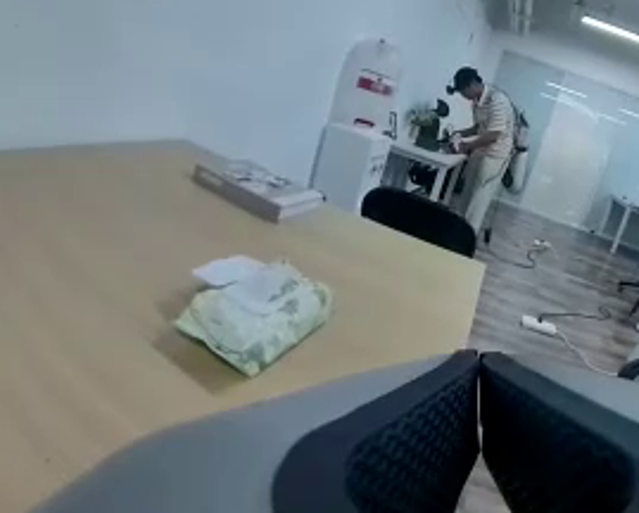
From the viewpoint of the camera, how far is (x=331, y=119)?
1895mm

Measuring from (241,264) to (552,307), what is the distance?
245.6 centimetres

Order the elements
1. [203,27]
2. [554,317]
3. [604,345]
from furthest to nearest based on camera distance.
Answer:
[554,317]
[604,345]
[203,27]

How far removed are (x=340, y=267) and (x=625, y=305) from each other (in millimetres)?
3061

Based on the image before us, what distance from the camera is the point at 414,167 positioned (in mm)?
3294

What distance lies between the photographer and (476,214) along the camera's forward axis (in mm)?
2988

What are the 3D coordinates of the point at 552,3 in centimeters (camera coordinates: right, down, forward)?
(282.0, -334.8, 323.2)

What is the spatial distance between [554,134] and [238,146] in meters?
4.242

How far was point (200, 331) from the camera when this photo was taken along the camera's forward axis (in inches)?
16.87

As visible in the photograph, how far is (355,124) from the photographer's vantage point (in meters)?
1.864

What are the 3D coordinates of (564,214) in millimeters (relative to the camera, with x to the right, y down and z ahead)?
(3256, -462, 4073)

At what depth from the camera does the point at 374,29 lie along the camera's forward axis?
181.6cm

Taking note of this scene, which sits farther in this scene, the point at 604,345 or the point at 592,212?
the point at 592,212

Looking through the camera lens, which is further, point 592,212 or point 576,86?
point 592,212

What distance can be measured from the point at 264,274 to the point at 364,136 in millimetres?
1492

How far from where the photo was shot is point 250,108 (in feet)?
4.599

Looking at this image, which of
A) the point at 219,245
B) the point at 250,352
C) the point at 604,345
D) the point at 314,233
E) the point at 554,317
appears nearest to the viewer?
the point at 250,352

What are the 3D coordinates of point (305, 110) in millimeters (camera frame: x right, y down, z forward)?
(-99, -689, 1699)

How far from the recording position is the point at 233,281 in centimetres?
48.0

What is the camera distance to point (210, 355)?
44.6 centimetres

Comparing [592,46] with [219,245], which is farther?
[592,46]

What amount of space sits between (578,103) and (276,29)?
4272 millimetres

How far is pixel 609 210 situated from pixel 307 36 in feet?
14.884
